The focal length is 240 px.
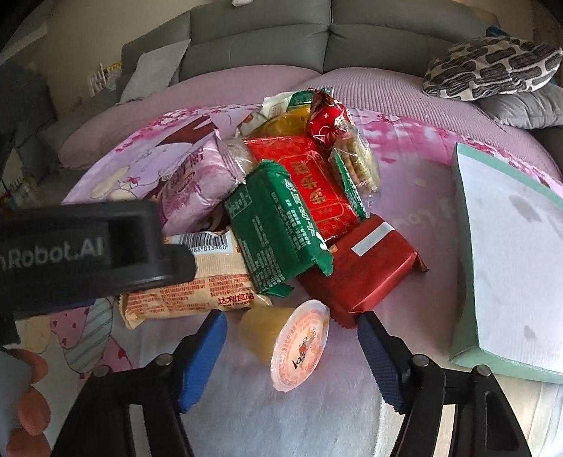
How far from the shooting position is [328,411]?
90 mm

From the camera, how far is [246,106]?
1.314ft

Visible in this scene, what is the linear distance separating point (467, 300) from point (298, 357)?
0.098 m

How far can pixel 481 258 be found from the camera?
0.433 ft

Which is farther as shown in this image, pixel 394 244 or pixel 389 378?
pixel 394 244

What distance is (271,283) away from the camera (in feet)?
0.401

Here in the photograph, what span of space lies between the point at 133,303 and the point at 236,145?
0.462 ft

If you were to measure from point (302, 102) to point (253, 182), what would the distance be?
0.177 metres

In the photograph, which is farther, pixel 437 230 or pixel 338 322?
pixel 437 230

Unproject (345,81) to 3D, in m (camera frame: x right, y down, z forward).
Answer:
(0.152, -0.370, 0.484)

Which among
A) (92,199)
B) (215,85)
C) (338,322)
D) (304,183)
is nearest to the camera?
(338,322)

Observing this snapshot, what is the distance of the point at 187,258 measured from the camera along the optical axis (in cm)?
10.2

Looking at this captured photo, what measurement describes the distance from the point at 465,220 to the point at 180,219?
0.203 metres

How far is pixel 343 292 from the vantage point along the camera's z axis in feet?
0.378

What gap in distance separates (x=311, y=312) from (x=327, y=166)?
12.2 centimetres

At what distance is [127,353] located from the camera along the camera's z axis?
0.118m

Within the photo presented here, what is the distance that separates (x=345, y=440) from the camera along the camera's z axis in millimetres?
77

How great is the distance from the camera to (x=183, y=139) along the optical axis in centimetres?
30.0

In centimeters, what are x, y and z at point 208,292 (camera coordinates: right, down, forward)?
(-4.2, 3.5, 12.4)

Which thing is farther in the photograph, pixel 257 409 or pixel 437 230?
pixel 437 230

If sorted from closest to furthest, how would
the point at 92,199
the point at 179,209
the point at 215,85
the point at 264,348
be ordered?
the point at 264,348 → the point at 179,209 → the point at 92,199 → the point at 215,85

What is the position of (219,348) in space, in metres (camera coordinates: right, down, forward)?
(-0.029, 0.054, 0.094)

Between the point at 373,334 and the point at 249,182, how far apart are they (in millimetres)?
108
